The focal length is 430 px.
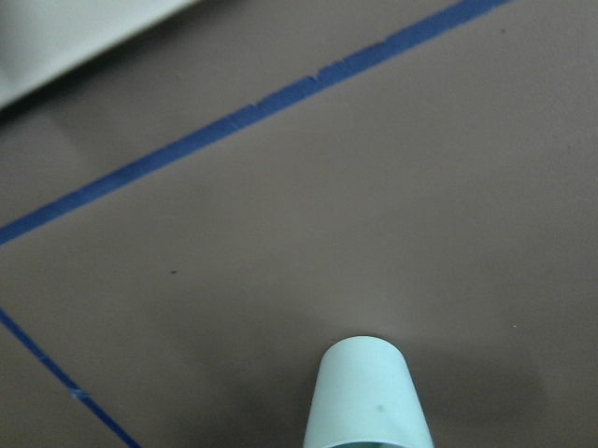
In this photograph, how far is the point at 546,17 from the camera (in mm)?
191

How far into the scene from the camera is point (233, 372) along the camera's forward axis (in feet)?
1.035

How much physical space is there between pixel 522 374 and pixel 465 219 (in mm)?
133

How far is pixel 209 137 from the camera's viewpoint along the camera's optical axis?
0.229 metres

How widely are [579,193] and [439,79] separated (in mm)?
100

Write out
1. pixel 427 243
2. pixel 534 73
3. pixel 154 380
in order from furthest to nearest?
pixel 154 380, pixel 427 243, pixel 534 73

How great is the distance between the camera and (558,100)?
0.679ft

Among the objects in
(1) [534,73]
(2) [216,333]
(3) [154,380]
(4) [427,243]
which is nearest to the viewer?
(1) [534,73]

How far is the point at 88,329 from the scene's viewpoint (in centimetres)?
30.4

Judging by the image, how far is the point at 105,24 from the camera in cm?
20.2

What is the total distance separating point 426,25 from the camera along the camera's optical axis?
0.644 ft

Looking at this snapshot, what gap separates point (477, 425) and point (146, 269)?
10.43 inches

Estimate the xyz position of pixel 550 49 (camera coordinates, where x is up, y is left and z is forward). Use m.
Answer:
(0.081, -0.114, 0.197)

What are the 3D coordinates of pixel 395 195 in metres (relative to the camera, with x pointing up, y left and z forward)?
(0.017, -0.053, 0.238)

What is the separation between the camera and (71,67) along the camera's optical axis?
0.684ft

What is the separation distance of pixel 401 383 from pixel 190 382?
0.160 m

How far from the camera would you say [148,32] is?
206 mm

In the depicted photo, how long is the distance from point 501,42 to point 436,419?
0.262 m

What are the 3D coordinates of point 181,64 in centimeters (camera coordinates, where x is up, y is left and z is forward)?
(7.9, 5.7, 21.2)

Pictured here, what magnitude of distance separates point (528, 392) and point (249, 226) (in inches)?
8.98

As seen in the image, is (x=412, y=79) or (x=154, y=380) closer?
(x=412, y=79)

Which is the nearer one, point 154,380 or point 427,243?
point 427,243

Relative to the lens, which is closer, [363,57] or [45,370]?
[363,57]
